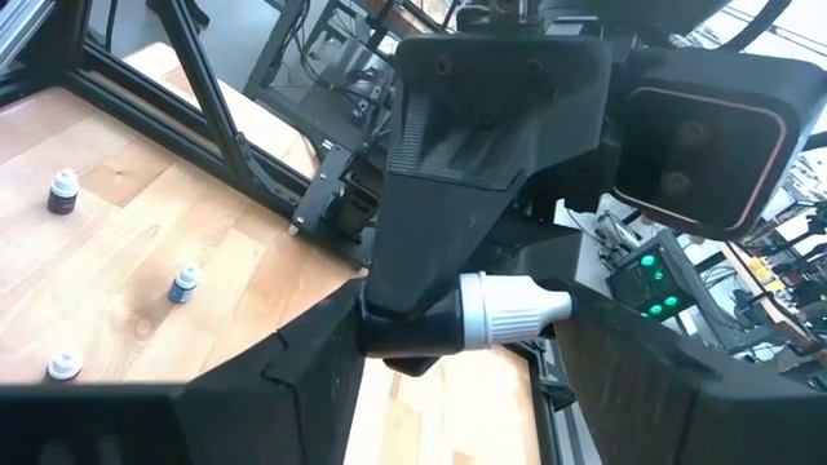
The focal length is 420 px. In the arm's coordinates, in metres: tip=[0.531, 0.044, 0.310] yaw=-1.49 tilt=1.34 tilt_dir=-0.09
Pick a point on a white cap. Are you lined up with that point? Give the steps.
White cap: at (513, 310)
Spot straight below the gripper: below the picture
Gap right in the picture ≈ 0.002 m
Gap up in the picture ≈ -0.013 m (measured parallel to the ground, though from here the point appears above the landing spot)
Picture right, in the arm's axes = (cos(yaw), sin(yaw)) = (cos(-1.49), sin(-1.49)) = (0.081, -0.997)
Picture up, in the arm's axes = (-sin(yaw), cos(yaw)) = (0.997, 0.081)
Move = gap right · picture right + gap up · picture up = 0.002 · (0.081, -0.997) + (-0.013) · (0.997, 0.081) = (-0.013, -0.003) m
Goal = tip + move = (0.531, 0.044) + (-0.013, -0.003) = (0.518, 0.041) m
Distance to move = √((-0.013)² + (-0.003)²) = 0.013 m
Lined up (within 0.02 m)? 0.013 < 0.02, so yes
